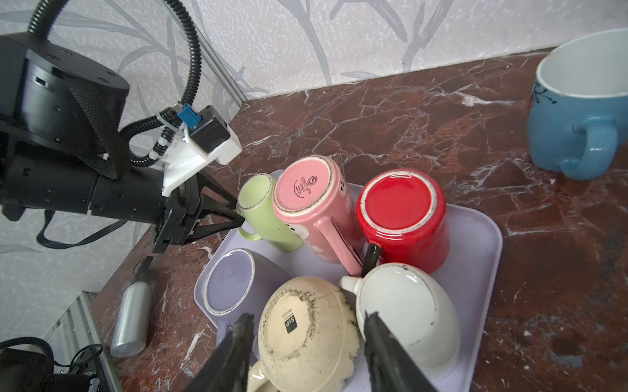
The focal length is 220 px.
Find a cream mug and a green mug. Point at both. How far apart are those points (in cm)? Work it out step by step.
Cream mug: at (308, 335), depth ~ 18.2 cm
Green mug: at (271, 229), depth ~ 29.7 cm
Gap across the image ~ 8.2 cm
Depth gap = 29.7 - 18.2 = 11.5 cm
Distance = sqrt(gap across the image**2 + depth gap**2) = sqrt(8.2**2 + 11.5**2) = 14.1 cm
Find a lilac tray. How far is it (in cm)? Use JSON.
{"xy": [465, 275], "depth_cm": 22.9}
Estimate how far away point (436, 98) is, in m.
0.385
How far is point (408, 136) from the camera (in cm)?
36.7
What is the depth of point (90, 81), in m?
0.163
